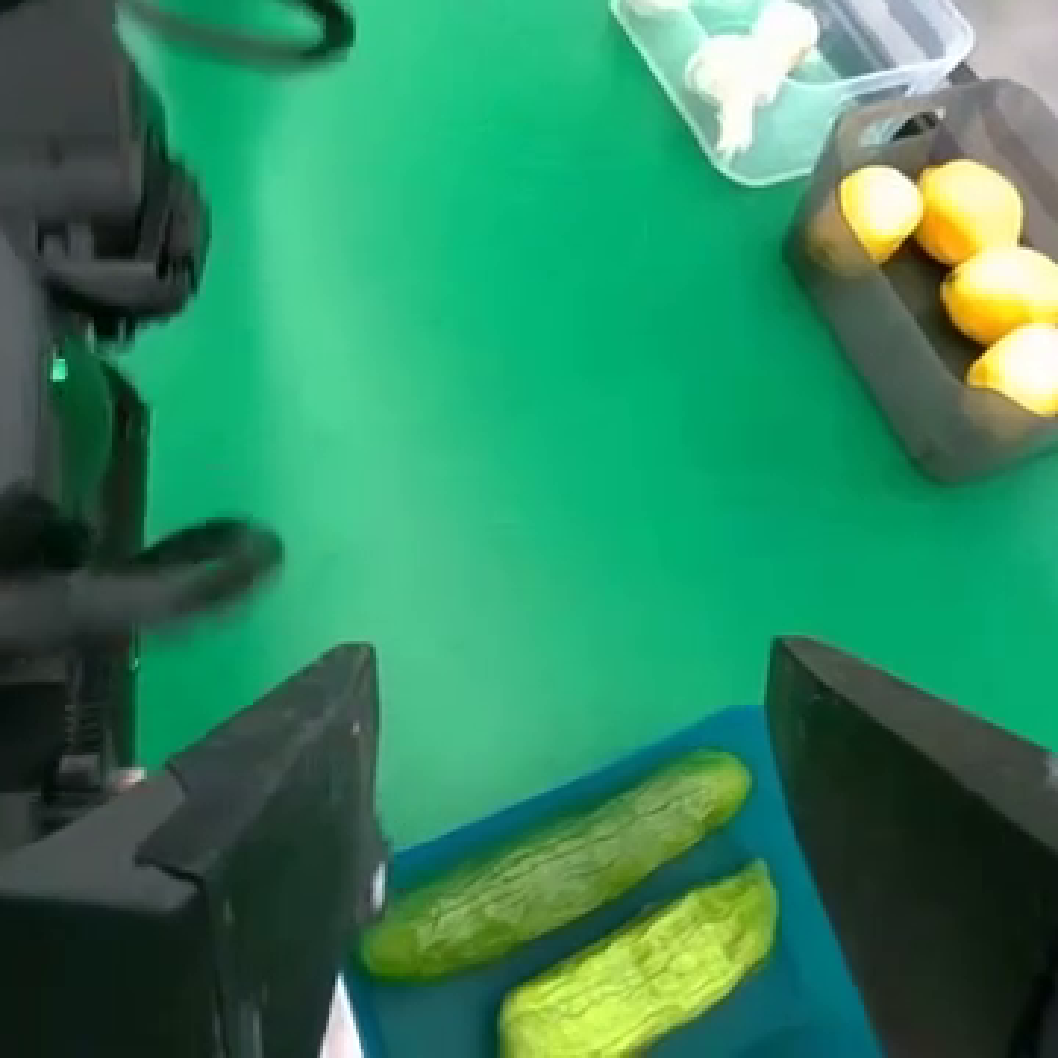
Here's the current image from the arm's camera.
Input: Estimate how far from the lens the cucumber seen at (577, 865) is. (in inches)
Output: Roughly 14.3 inches from the viewpoint.
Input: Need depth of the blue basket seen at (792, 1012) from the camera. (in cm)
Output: 38.1 centimeters or so.
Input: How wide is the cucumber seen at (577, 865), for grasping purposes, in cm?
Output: About 3.4 centimeters, judging by the image.
